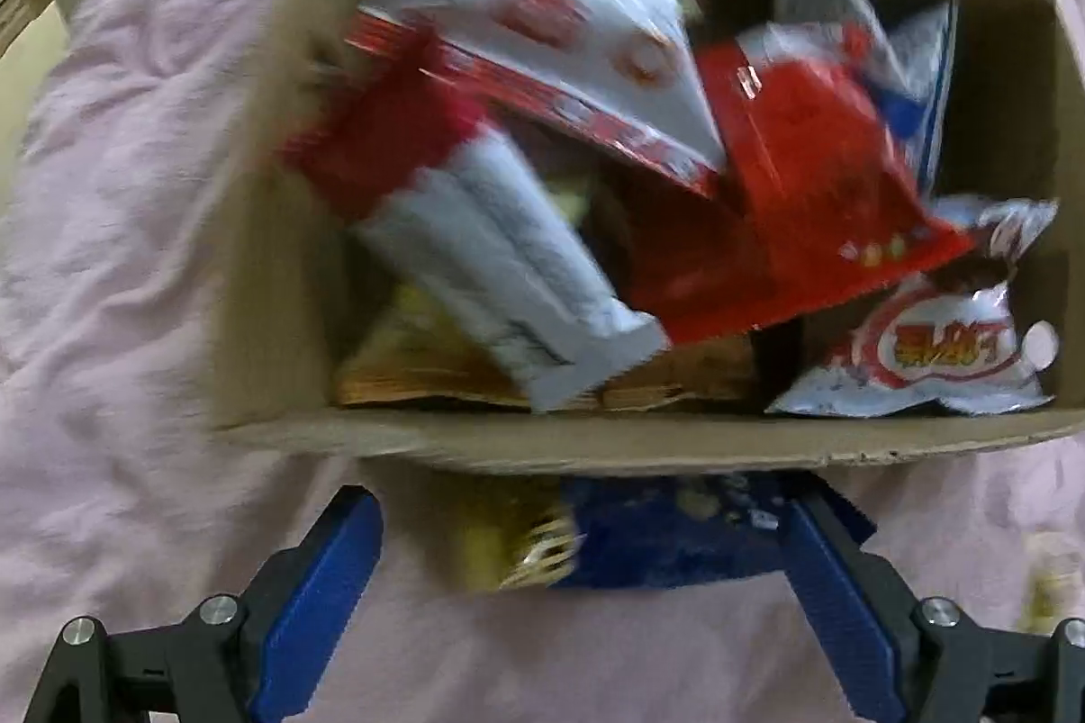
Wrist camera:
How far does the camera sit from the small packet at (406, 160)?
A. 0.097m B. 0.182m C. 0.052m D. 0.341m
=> A. 0.097m
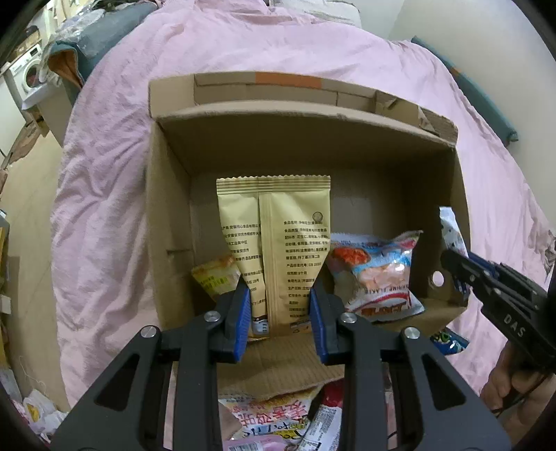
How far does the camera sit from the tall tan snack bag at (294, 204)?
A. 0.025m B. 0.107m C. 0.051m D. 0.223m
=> B. 0.107m
